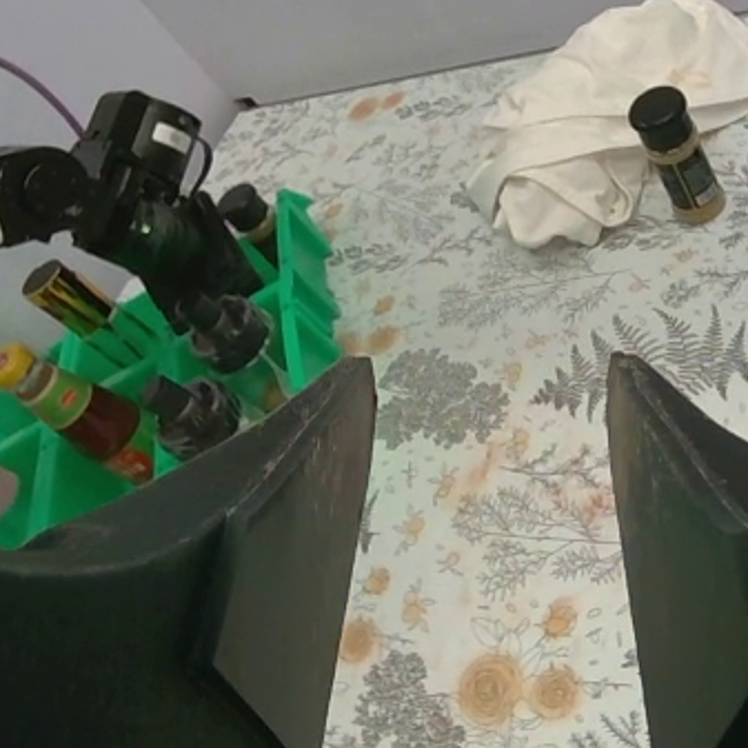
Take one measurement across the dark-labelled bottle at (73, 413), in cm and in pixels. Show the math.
True size: about 4.2 cm
Opposite edges: (62, 434), (92, 382)
Size in the image = sqrt((92 - 62)^2 + (434 - 382)^2) = 60 px
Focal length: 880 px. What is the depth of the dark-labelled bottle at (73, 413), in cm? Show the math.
Distance from the camera = focal length * true size / size in the image = 880 * 4.2 / 60 = 61.6 cm
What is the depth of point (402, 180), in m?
0.87
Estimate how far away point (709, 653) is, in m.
0.08
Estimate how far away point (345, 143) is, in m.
0.97
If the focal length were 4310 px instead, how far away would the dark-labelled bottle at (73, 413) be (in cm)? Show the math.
Distance from the camera = focal length * true size / size in the image = 4310 * 4.2 / 60 = 301.7 cm
